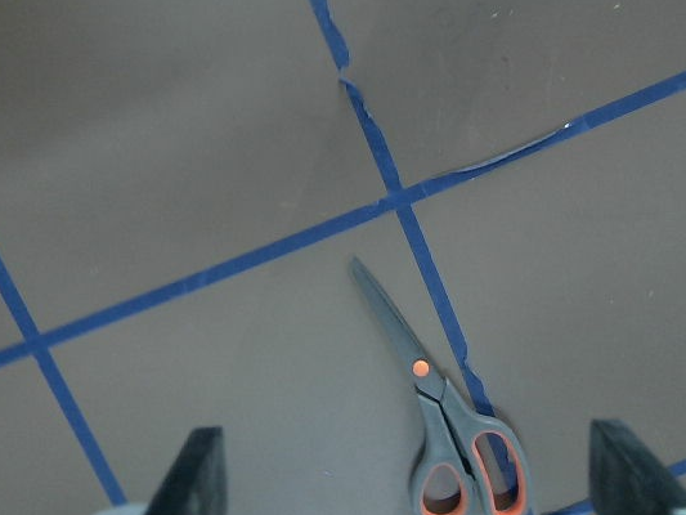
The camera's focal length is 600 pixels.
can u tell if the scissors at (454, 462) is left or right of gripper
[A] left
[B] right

[B] right

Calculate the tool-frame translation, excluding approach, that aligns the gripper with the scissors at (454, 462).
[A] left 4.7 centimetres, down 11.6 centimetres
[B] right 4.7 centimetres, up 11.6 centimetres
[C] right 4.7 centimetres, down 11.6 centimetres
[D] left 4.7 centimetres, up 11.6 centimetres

[C] right 4.7 centimetres, down 11.6 centimetres

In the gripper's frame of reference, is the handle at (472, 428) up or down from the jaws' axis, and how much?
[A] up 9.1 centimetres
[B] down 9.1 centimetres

[B] down 9.1 centimetres

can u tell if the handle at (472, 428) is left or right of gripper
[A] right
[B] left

[A] right

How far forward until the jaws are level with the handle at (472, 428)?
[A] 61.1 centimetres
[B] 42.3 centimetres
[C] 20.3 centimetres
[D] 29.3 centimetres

[C] 20.3 centimetres

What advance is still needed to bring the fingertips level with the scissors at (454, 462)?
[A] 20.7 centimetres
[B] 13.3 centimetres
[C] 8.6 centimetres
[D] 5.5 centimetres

[A] 20.7 centimetres

